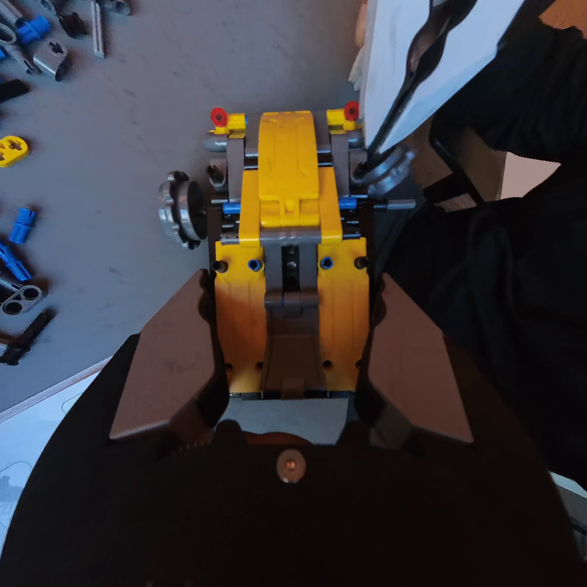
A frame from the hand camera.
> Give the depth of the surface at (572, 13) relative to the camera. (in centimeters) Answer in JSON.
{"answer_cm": 83.8}
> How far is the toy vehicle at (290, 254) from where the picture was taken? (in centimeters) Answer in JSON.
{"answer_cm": 11.3}
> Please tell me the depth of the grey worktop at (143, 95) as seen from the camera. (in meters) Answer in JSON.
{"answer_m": 0.137}
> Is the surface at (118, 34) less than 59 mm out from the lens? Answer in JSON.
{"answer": false}
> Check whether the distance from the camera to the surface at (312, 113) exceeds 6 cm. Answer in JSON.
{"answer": true}
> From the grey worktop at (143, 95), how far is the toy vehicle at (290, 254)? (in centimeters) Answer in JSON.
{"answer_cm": 12.6}
